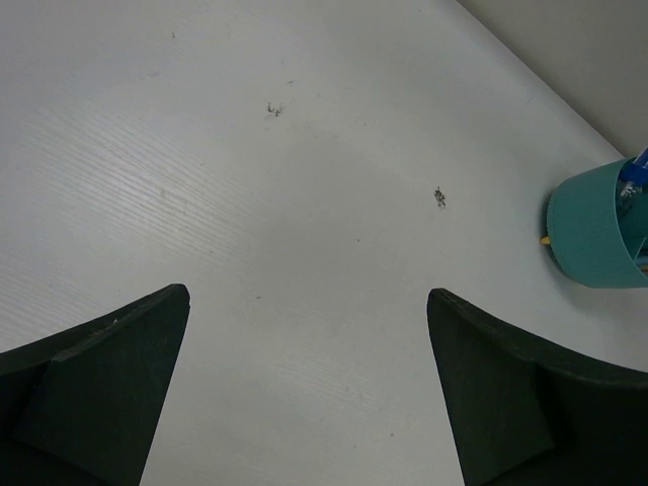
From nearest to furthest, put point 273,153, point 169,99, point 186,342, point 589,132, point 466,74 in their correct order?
point 186,342, point 169,99, point 273,153, point 466,74, point 589,132

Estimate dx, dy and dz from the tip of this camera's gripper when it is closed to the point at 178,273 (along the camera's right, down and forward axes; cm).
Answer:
(-10.3, 0.2, 15.5)

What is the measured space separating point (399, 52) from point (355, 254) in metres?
0.241

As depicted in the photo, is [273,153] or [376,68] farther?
[376,68]

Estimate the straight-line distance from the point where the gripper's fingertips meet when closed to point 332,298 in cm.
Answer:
20.9

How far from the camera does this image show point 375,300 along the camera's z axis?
375 millimetres

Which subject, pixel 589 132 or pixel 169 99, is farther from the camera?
pixel 589 132

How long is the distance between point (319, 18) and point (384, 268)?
26.2 centimetres

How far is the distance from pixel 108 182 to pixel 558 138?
55.5cm

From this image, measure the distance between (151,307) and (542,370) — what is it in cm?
10.4

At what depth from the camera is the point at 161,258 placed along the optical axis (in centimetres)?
30.1

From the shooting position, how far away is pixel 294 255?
34.7cm

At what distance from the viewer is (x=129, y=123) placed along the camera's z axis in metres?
0.306

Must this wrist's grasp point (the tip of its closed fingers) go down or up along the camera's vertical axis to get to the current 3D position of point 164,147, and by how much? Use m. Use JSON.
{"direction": "up", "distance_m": 0.098}

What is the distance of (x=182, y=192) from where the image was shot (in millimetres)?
315

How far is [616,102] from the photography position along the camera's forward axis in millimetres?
540

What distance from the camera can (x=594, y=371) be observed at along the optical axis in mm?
72

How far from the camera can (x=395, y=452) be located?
0.358 metres

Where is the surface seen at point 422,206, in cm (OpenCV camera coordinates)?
(10.9, -4.6, 41.8)

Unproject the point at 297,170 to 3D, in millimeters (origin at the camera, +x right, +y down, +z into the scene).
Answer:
(-21, -72, 362)

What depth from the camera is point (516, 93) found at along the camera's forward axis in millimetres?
516

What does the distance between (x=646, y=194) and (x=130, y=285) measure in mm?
524

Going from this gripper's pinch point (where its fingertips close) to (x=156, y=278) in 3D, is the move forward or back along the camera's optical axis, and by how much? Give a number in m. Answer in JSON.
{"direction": "forward", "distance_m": 0.147}

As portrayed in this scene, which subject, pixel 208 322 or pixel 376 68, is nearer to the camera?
pixel 208 322

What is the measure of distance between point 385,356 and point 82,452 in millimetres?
311

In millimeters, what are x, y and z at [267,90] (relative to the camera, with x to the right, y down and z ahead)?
(-48, -146, 362)

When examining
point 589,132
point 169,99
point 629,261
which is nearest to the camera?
point 169,99
